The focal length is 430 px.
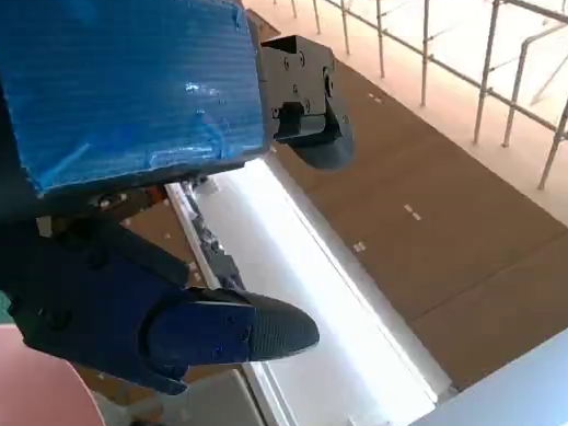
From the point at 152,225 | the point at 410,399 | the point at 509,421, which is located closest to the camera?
the point at 509,421

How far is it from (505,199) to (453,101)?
4.196ft

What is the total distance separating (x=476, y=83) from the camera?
2994mm

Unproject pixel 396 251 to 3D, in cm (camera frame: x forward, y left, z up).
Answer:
(209.4, -54.4, -18.8)

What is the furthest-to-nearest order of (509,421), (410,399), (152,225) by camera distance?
(152,225)
(410,399)
(509,421)

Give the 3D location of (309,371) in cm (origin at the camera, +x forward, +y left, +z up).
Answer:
(192.3, -11.3, -72.2)

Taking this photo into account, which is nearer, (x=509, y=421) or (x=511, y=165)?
(x=509, y=421)

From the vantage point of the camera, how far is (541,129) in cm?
277.8

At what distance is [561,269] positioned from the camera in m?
1.827

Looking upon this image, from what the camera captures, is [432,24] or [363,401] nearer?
[363,401]

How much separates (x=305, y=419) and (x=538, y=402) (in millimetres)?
1125

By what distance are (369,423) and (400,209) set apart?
3.456 feet

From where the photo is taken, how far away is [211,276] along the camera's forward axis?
2193 mm

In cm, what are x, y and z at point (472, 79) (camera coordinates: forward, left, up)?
(300.3, -128.5, 91.1)

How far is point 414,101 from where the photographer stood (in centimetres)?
330.2

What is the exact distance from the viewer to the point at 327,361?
1.938 m

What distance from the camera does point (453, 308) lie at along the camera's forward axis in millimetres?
1833

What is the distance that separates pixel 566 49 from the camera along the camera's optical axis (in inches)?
98.21

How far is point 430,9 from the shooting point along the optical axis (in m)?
3.193

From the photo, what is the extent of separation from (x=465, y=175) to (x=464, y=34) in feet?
4.243

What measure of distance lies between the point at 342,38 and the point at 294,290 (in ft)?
8.527

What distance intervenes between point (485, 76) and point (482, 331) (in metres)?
1.886
